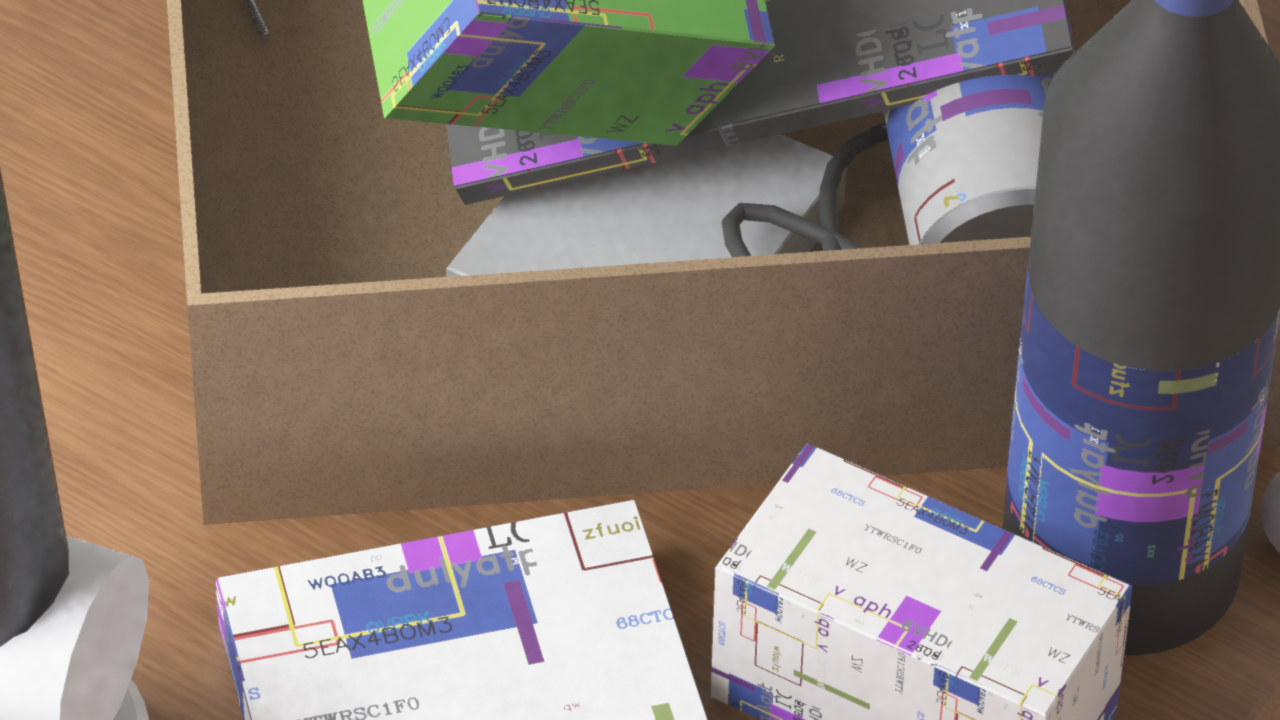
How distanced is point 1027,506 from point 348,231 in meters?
0.311

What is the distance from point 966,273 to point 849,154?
15.1 centimetres

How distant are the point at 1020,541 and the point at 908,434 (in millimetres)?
111

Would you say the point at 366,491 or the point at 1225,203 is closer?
the point at 1225,203

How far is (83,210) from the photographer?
2.084 metres

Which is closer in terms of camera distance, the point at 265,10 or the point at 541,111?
the point at 541,111

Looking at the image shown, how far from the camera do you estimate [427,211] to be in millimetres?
2082

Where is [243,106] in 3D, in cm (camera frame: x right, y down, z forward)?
(-15.5, -9.9, 211.8)

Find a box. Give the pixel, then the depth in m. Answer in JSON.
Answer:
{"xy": [906, 611], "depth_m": 1.864}

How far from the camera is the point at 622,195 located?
2.053 meters

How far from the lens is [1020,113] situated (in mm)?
1991

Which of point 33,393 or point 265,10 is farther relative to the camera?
point 265,10

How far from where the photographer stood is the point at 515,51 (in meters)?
1.925

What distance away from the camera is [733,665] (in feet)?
6.268

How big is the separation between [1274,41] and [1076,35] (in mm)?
79

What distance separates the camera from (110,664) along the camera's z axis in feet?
6.001

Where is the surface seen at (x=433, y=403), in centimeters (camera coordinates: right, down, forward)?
(-7.4, 1.6, 194.4)

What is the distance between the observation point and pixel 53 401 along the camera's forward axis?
202.0 cm
